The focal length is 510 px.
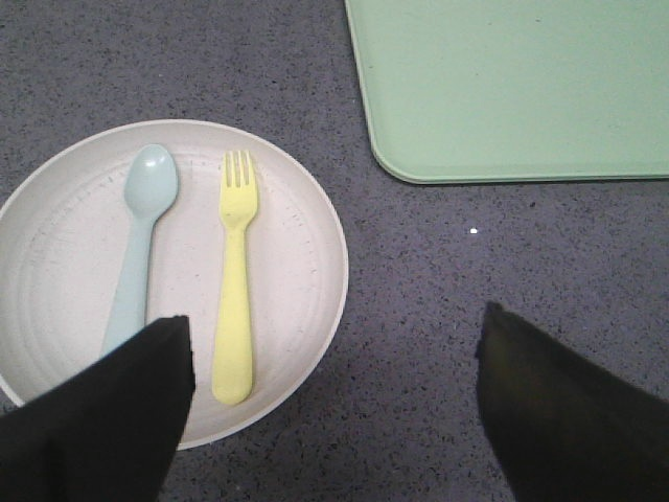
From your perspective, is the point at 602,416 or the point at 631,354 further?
the point at 631,354

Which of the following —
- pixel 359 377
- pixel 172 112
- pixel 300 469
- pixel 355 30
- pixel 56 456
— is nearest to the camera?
pixel 56 456

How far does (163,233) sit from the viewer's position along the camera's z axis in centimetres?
32.7

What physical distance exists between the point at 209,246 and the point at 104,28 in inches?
8.08

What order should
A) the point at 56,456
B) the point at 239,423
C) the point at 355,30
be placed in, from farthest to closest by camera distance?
1. the point at 355,30
2. the point at 239,423
3. the point at 56,456

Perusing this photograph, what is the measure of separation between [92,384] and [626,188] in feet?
1.352

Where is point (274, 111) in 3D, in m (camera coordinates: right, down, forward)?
(-0.046, -0.088, 0.386)

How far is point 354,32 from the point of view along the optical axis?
420mm

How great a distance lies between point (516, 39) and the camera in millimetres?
452

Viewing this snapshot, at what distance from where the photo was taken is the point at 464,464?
0.929 feet

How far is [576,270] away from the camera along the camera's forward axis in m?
0.354

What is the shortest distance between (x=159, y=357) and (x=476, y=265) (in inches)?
11.10

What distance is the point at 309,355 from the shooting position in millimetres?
281

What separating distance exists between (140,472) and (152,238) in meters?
0.247

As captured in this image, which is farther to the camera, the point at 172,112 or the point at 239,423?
the point at 172,112

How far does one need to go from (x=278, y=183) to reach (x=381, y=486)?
19.1 cm

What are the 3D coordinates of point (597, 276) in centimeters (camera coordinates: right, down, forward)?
(17.9, 3.3, 35.4)

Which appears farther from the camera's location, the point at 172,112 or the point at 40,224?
the point at 172,112

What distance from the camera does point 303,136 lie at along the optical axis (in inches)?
14.91

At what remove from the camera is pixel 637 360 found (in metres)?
0.328

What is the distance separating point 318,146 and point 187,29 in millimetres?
148

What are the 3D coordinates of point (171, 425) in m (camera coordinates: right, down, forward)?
(-0.031, 0.038, 0.099)

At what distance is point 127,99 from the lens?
1.220 feet
